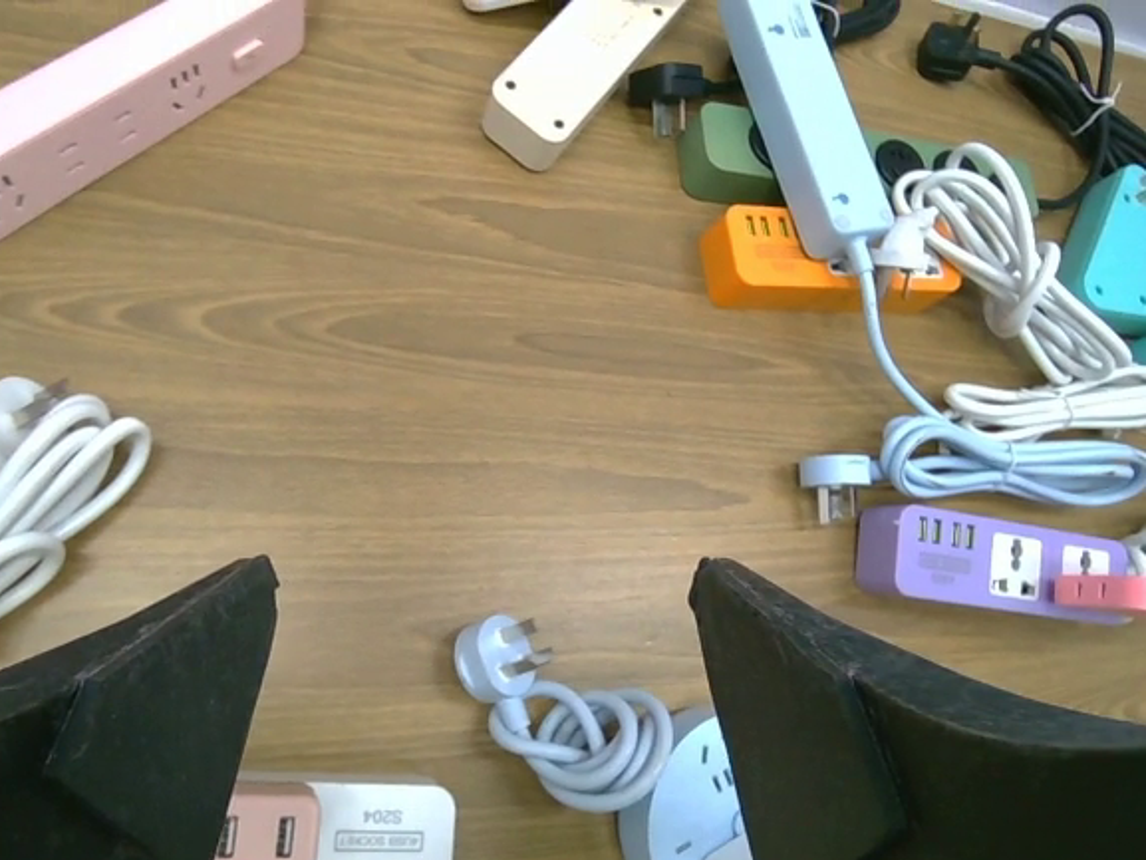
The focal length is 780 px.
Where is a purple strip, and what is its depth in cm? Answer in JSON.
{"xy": [988, 561], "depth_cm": 41.7}
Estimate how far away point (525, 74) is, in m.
0.41
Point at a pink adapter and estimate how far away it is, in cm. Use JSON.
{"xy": [263, 835], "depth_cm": 24.9}
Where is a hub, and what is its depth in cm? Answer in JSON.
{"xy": [680, 815], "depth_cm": 33.6}
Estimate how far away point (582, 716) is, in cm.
33.5
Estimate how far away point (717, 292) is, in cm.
43.9
